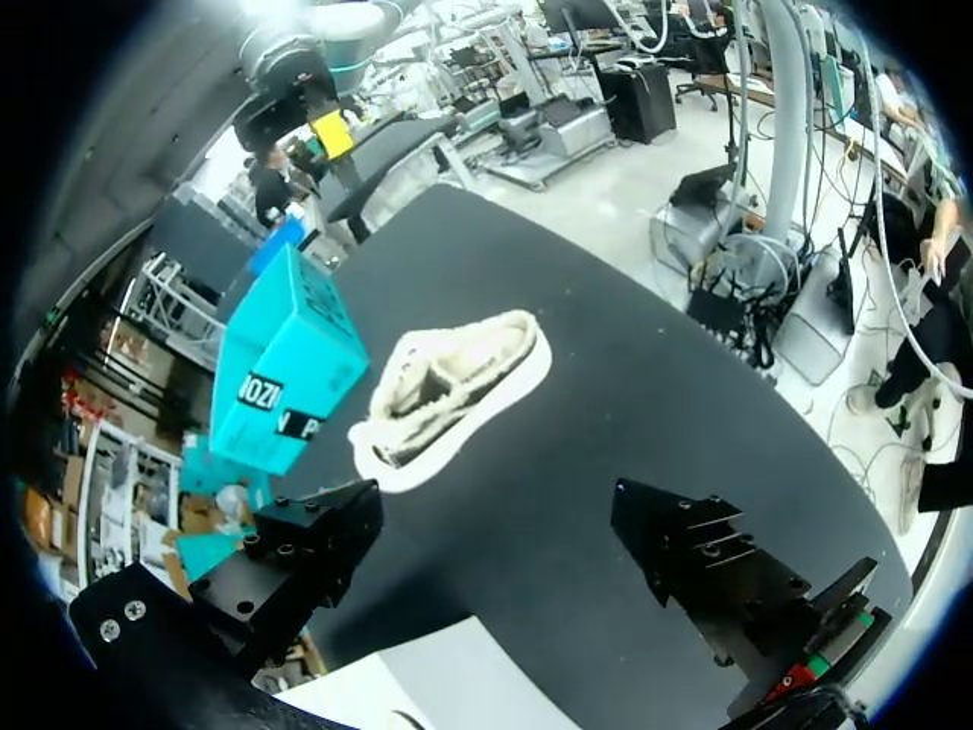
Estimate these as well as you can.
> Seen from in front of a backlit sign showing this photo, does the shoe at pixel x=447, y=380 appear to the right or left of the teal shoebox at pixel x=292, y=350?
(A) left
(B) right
B
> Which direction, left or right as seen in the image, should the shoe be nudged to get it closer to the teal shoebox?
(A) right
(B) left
B
